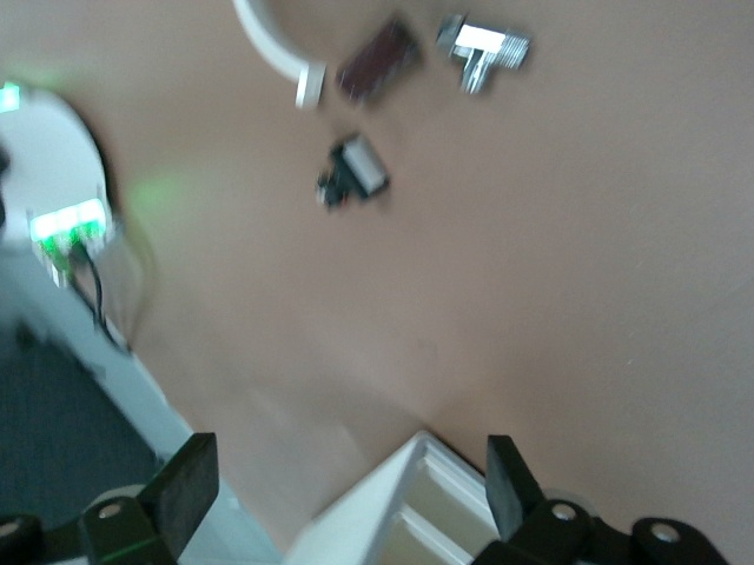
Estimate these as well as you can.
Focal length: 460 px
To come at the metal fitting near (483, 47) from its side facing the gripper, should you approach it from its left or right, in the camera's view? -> Left
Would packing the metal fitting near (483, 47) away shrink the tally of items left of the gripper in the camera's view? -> No
